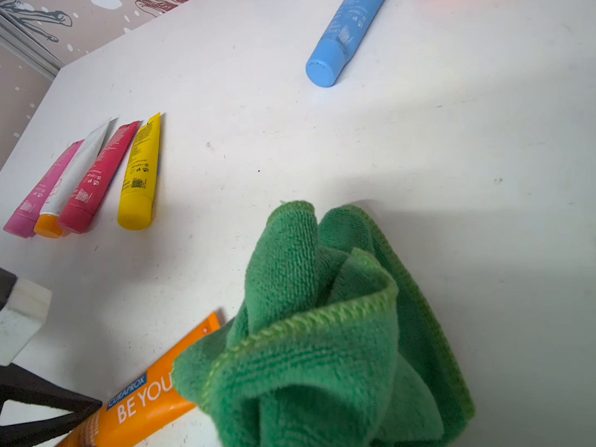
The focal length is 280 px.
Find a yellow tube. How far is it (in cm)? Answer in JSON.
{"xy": [134, 219], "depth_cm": 24.6}
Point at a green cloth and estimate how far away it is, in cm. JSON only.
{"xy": [330, 366], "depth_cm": 5.8}
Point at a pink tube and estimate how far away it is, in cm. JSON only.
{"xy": [20, 224], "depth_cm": 36.3}
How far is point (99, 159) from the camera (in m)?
0.315
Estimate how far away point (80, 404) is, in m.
0.183
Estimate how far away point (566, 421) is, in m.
0.108
